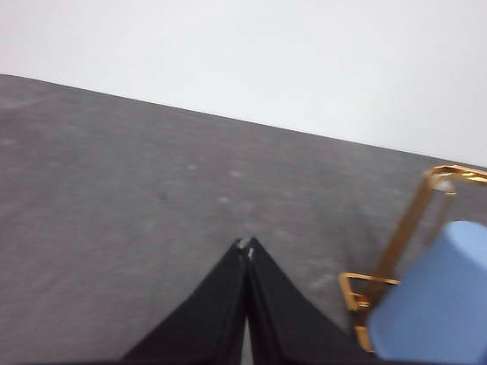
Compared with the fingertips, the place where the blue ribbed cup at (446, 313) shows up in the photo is lower.
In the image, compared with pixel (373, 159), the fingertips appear lower.
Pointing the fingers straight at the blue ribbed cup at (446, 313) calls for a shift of 13 cm to the right and 12 cm down.
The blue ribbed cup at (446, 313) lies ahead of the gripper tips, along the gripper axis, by 11 cm.
